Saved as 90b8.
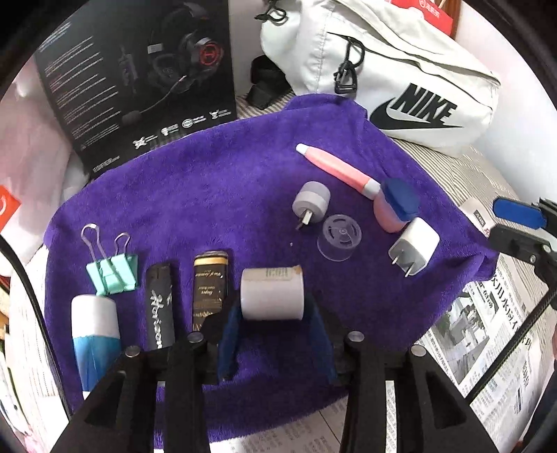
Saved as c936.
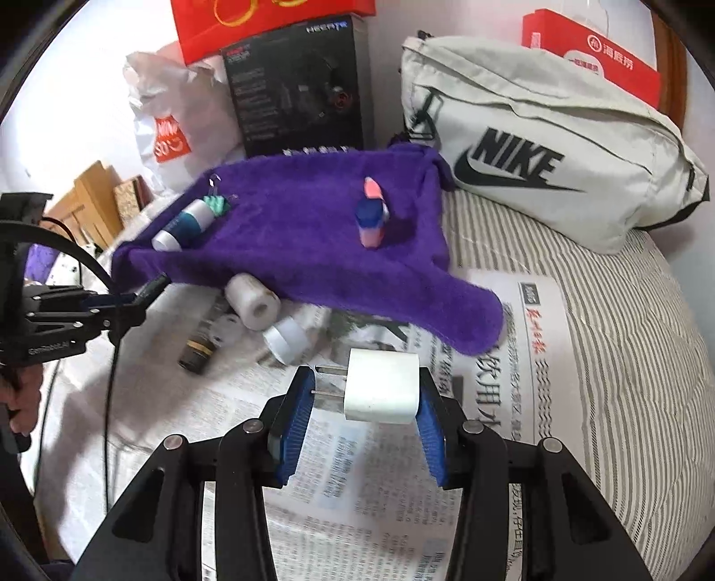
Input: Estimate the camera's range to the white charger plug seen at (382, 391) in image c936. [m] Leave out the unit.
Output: 0.099
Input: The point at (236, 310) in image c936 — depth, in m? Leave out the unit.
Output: 0.175
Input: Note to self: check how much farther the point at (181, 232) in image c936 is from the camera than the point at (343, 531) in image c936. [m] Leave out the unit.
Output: 0.144
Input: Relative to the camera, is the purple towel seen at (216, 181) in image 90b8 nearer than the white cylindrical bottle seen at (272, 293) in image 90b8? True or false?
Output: False.
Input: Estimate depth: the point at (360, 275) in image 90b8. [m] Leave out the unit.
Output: 0.135
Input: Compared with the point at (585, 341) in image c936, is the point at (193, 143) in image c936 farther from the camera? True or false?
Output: True.
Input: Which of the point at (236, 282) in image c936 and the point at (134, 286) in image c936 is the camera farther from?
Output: point at (134, 286) in image c936
